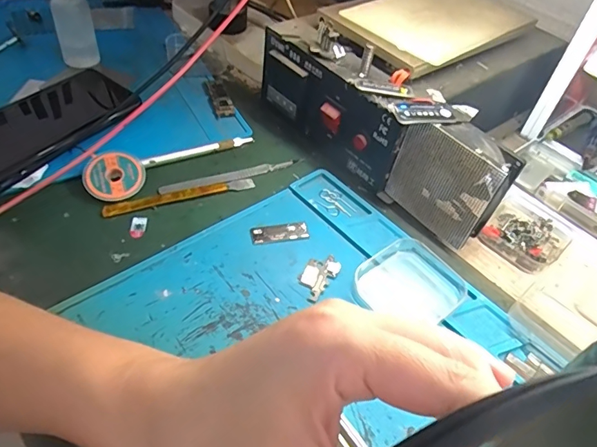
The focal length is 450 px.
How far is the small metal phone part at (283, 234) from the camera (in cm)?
34.5
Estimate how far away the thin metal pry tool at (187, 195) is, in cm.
36.2
